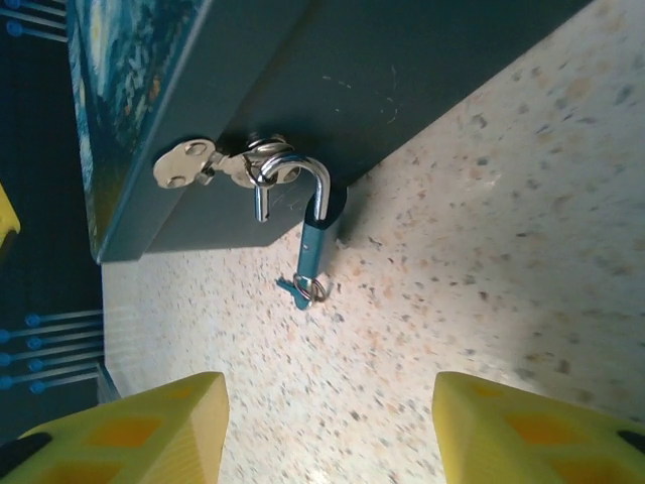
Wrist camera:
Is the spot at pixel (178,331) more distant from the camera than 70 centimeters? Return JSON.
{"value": false}
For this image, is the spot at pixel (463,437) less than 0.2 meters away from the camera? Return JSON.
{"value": true}
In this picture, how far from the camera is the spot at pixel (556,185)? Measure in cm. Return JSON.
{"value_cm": 8.9}
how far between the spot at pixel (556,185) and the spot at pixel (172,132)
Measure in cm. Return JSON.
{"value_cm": 8.6}
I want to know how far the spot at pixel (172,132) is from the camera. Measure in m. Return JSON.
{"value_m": 0.084}
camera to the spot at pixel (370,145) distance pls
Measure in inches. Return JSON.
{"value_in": 4.6}
